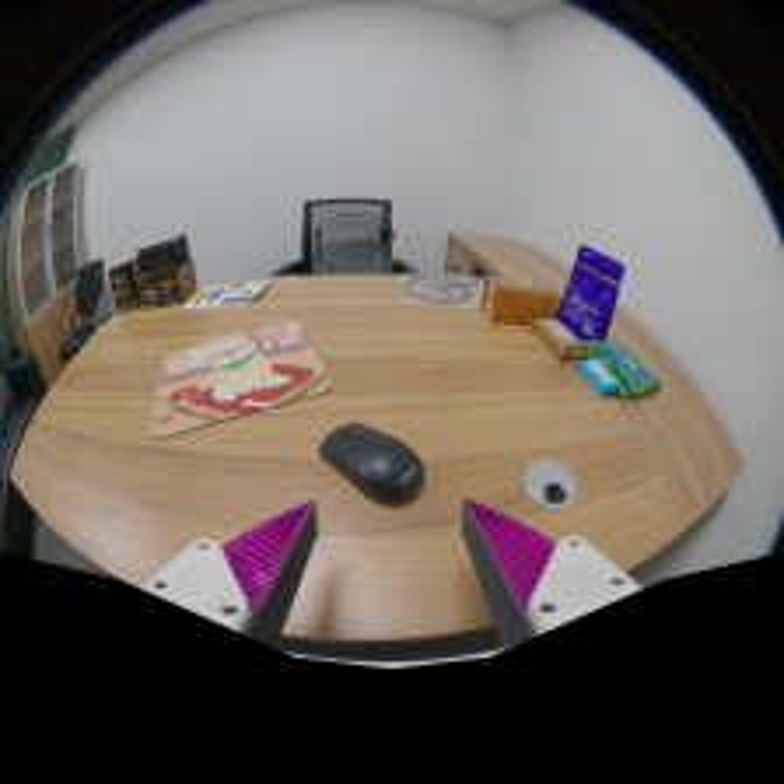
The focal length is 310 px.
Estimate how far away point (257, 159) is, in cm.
126.8
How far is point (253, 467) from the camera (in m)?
0.290
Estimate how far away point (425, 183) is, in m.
1.495
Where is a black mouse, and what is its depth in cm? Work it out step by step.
Position in the image: (376, 463)
Edges: (354, 484), (393, 440)
Span in the image = √((393 - 354)² + (484 - 440)²) = 59 px
Actual span ≈ 5.6 cm
Depth = focal length × actual span / span in the image = 310 × 5.6 / 59 = 29.4 cm
